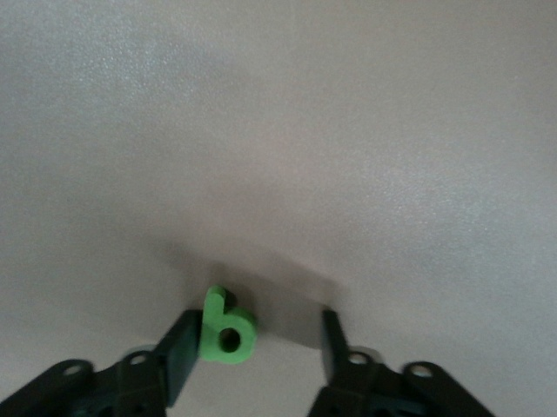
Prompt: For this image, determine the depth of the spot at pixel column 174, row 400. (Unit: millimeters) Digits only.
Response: 123

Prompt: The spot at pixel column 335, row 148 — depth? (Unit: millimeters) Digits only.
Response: 140

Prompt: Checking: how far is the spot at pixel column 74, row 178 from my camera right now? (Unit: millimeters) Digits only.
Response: 139

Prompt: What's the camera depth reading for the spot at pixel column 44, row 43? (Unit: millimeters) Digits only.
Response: 130

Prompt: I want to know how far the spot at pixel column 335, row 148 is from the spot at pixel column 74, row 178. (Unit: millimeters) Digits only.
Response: 109

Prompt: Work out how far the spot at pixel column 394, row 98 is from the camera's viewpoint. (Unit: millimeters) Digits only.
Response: 137

